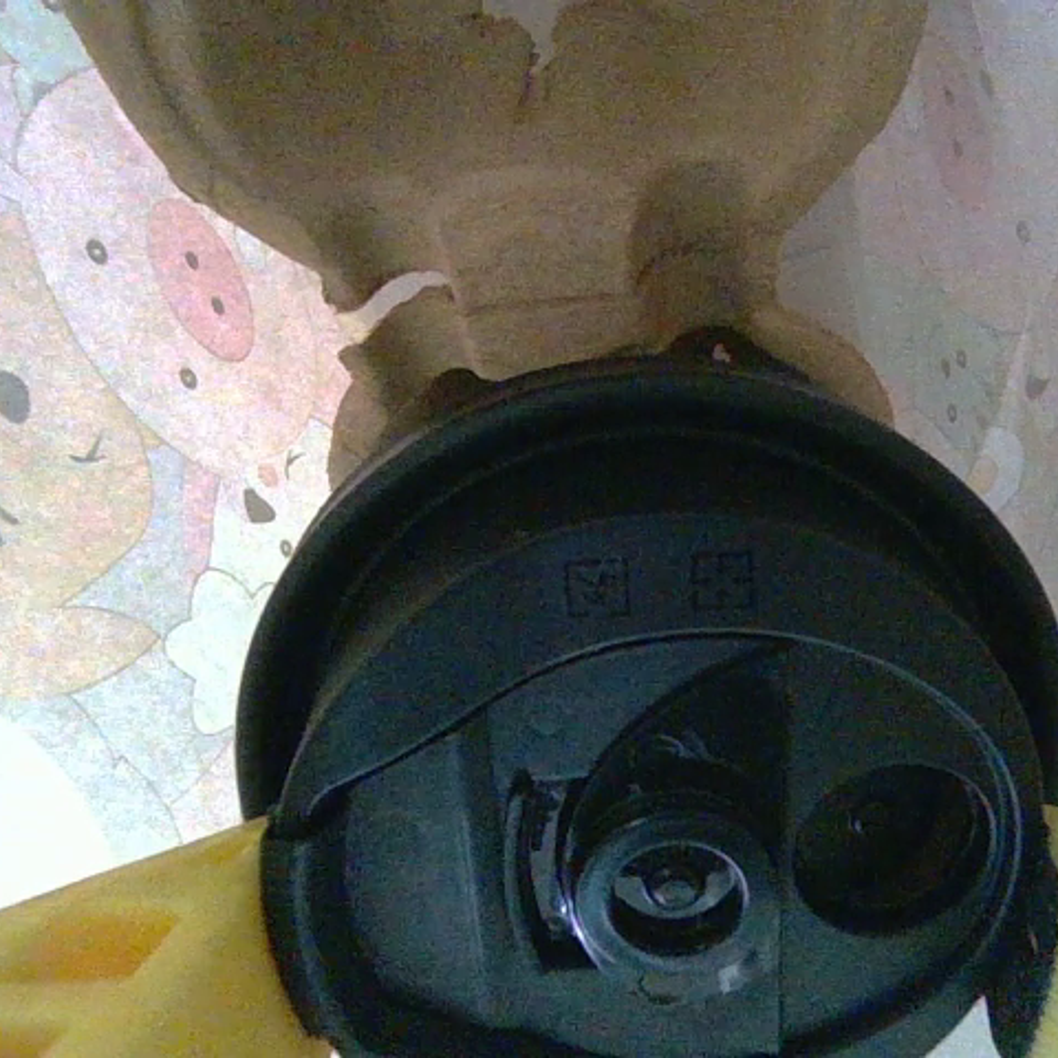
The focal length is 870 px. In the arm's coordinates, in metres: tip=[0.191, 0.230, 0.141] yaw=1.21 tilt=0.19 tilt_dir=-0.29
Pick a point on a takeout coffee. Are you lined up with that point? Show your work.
Takeout coffee: at (655, 730)
Going straight down, the gripper lands at: (658, 858)
Gap right in the image ≈ -0.001 m
Gap up in the image ≈ 0.026 m
Image right, in the arm's axes = (cos(yaw), sin(yaw)) = (cos(1.21), sin(1.21)) = (0.353, 0.936)
Image up, in the arm's axes = (-sin(yaw), cos(yaw)) = (-0.936, 0.353)
Move = gap right · image right + gap up · image up = -0.001 · (0.353, 0.936) + 0.026 · (-0.936, 0.353) = (-0.025, 0.008) m
New position = tip + move = (0.191, 0.230) + (-0.025, 0.008) = (0.166, 0.238) m
Length of the move = √((-0.025)² + 0.008²) = 0.026 m
Lined up (within 0.02 m)? 0.026 ≥ 0.02, so no
